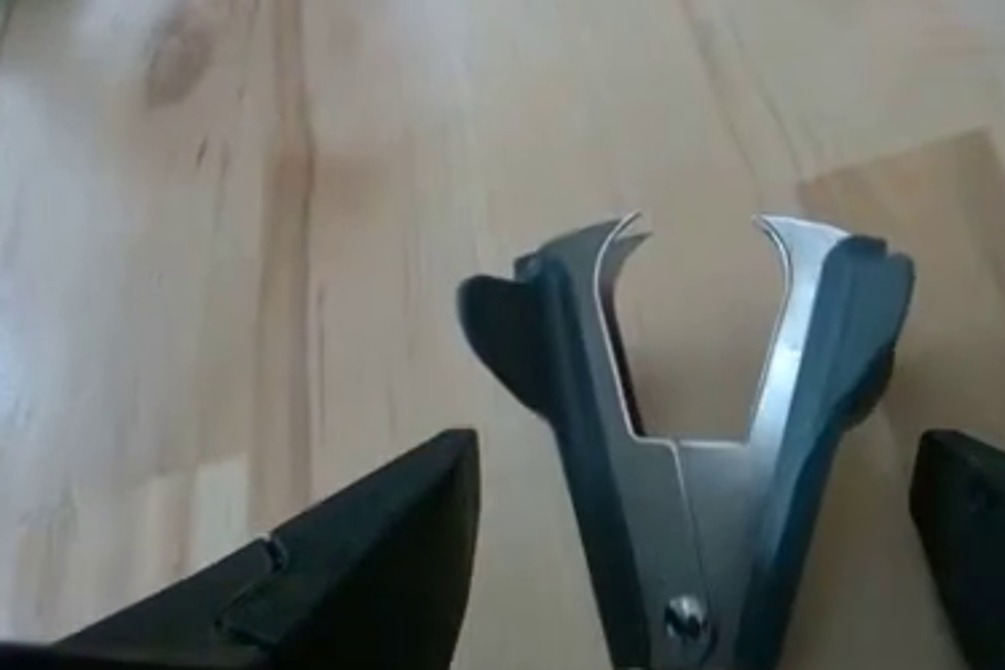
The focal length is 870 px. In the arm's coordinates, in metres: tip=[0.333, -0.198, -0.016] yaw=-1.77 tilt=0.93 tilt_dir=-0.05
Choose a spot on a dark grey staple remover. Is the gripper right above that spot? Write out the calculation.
Dark grey staple remover: at (687, 451)
Where the gripper would land: (709, 488)
Gap right in the picture ≈ 0.001 m
Gap up in the picture ≈ -0.005 m (measured in the arm's xy plane; from this camera angle, the point appears above the landing spot)
Picture right, in the arm's axes = (cos(yaw), sin(yaw)) = (cos(-1.77), sin(-1.77)) = (-0.198, -0.980)
Picture up, in the arm's axes = (-sin(yaw), cos(yaw)) = (0.980, -0.198)
Move = gap right * picture right + gap up * picture up = 0.001 * (-0.198, -0.980) + (-0.005) * (0.980, -0.198) = (-0.005, 0.000) m
New position = tip + move = (0.333, -0.198) + (-0.005, 0.000) = (0.328, -0.198) m
Length of the move = sqrt((-0.005)^2 + 0.000^2) = 0.005 m
Lined up (within 0.02 m)? 0.005 < 0.02, so yes
